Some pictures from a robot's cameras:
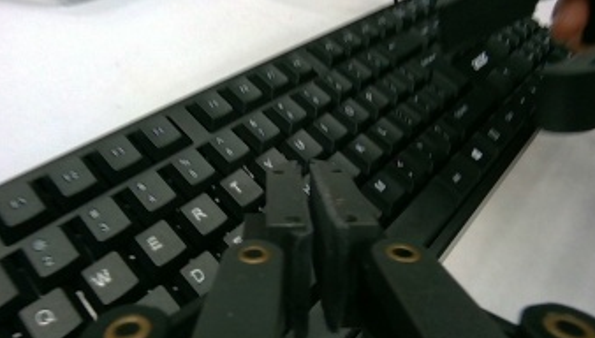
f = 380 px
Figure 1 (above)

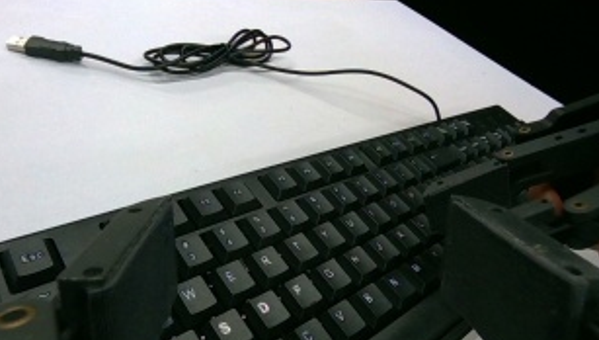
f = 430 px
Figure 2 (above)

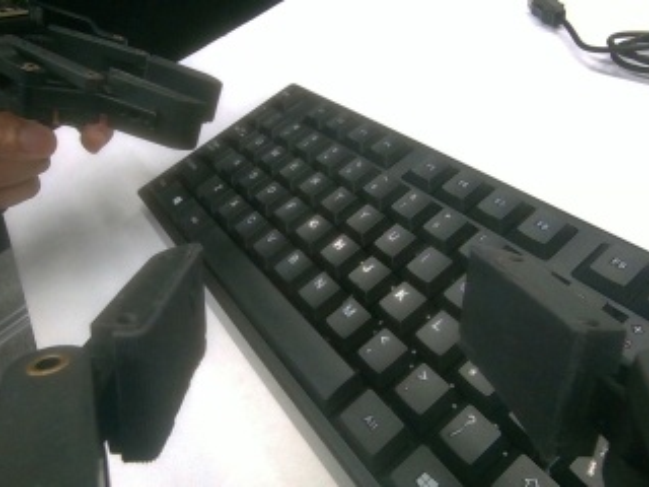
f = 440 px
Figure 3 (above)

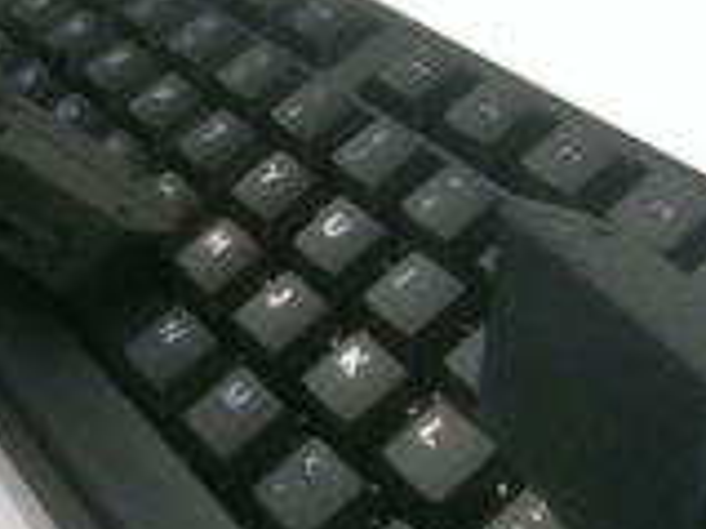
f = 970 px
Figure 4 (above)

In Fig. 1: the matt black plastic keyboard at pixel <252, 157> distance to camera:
164mm
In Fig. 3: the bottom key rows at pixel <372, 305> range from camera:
175mm
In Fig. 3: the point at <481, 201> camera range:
187mm
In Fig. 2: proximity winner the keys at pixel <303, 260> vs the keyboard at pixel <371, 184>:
the keys
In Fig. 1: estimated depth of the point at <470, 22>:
156mm
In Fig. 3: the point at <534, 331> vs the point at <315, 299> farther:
the point at <315, 299>
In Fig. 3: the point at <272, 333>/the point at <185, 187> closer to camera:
the point at <272, 333>
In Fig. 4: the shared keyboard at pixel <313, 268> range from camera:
184mm
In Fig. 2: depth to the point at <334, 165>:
253mm
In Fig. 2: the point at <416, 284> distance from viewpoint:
209mm
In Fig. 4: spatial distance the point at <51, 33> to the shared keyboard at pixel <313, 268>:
102mm
